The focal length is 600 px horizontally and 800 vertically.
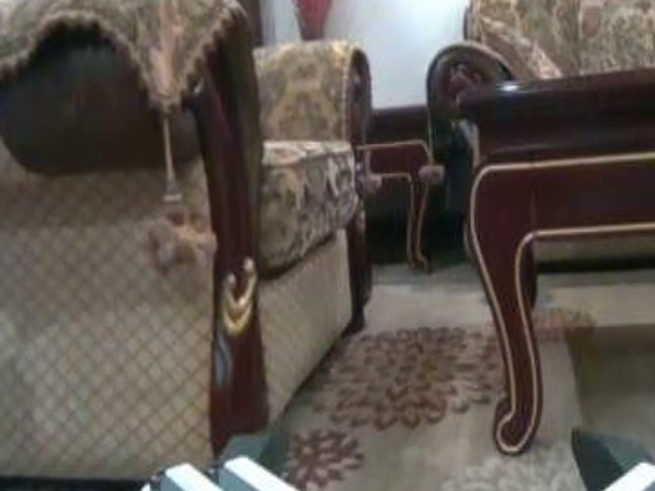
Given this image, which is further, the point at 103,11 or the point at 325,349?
the point at 325,349

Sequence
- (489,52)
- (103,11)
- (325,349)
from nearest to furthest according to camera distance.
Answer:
1. (103,11)
2. (325,349)
3. (489,52)

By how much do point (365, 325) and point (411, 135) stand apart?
26.81 inches

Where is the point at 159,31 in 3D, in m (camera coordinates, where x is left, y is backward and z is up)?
(0.226, -0.845, 0.221)

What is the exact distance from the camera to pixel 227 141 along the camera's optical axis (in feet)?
3.297

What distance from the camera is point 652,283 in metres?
1.834

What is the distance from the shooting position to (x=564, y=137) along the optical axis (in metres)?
0.963

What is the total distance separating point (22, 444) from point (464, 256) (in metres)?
1.657

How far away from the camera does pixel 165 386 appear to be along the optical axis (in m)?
1.010

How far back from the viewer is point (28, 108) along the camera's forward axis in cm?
87.7

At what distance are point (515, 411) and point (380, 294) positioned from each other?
42.68 inches

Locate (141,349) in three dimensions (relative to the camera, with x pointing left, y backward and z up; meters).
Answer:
(0.302, -1.023, -0.128)

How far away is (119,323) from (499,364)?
0.871 m

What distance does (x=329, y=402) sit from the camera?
1.386 m

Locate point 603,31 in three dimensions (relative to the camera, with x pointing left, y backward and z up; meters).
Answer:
(-1.139, -2.312, 0.665)

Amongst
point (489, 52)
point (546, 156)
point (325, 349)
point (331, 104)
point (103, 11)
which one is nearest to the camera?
point (103, 11)

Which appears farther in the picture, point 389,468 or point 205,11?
point 389,468

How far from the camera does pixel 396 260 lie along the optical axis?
243.4 cm

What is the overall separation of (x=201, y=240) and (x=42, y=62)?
0.274 meters

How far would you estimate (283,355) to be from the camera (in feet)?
4.123

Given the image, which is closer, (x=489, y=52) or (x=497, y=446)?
(x=497, y=446)

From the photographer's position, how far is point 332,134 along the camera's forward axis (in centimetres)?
165.8

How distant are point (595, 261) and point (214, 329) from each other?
4.811 feet
